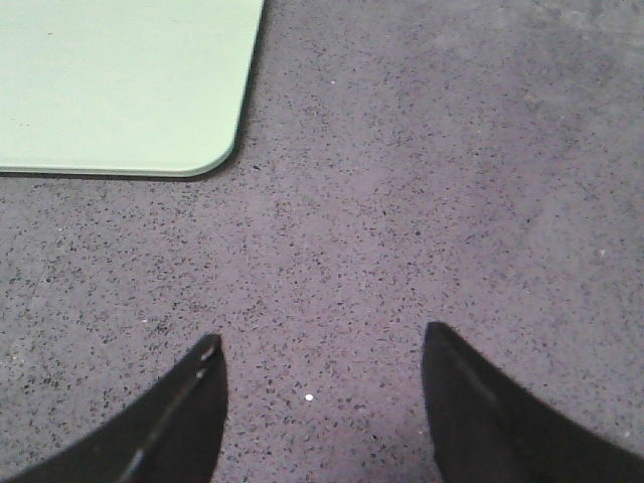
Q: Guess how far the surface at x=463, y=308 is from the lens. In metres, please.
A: Depth: 0.290 m.
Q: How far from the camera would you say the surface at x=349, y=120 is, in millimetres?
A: 389 mm.
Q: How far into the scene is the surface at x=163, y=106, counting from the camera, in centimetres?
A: The depth is 39.8 cm.
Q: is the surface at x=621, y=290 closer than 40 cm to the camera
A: yes
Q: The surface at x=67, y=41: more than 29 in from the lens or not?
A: no
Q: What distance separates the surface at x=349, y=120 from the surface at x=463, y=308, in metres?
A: Straight line: 0.176 m.
